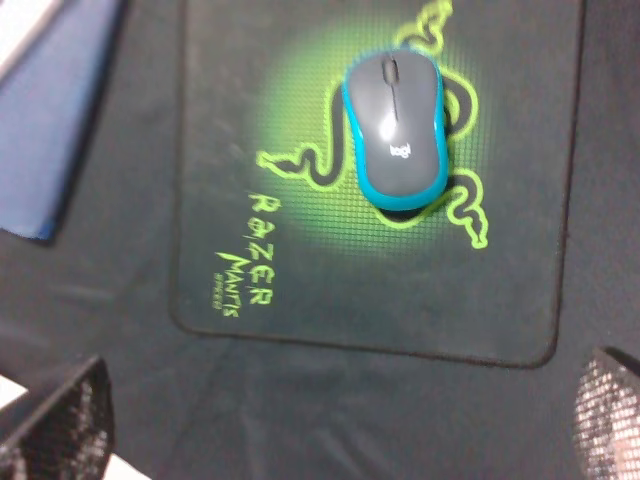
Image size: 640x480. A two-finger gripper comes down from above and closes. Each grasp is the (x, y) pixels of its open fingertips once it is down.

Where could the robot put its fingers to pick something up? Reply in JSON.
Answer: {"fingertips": [[332, 138], [459, 126]]}

